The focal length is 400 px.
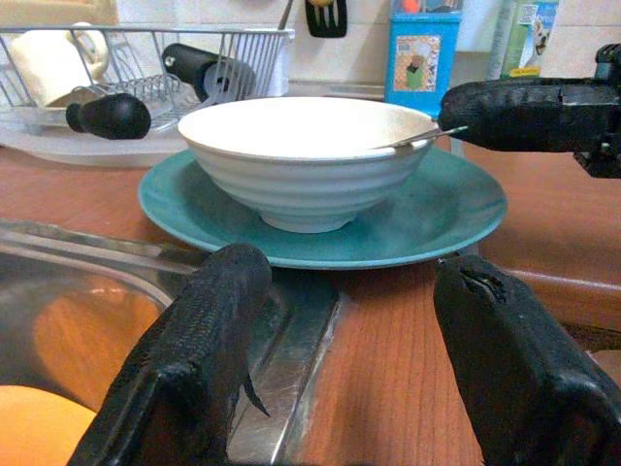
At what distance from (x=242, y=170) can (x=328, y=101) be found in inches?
5.76

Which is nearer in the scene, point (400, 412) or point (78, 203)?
point (400, 412)

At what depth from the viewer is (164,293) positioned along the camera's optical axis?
211mm

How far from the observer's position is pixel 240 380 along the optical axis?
76 mm

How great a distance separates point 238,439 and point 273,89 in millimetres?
571

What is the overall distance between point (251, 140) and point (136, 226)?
10.5cm

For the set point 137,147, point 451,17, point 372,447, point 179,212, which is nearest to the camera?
point 372,447

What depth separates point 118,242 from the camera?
0.252 meters

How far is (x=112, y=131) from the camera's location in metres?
0.374

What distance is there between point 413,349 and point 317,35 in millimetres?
690

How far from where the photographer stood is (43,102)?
45.8cm

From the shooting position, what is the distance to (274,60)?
23.27 inches

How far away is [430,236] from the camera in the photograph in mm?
241

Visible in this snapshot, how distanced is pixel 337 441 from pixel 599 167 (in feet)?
0.573

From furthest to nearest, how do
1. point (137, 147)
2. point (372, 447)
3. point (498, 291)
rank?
point (137, 147)
point (372, 447)
point (498, 291)

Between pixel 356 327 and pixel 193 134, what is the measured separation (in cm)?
15.5

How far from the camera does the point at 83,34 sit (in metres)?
0.456

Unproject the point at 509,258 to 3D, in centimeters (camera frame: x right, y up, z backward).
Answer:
(12.5, -1.5, -24.7)

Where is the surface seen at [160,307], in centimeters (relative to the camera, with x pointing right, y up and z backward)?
(-7.9, -3.8, -20.6)

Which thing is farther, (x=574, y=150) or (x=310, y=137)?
(x=310, y=137)

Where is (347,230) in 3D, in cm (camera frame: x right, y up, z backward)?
(2.3, 0.3, -25.5)

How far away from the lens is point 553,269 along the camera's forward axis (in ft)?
0.789

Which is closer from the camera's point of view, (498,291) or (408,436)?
(498,291)
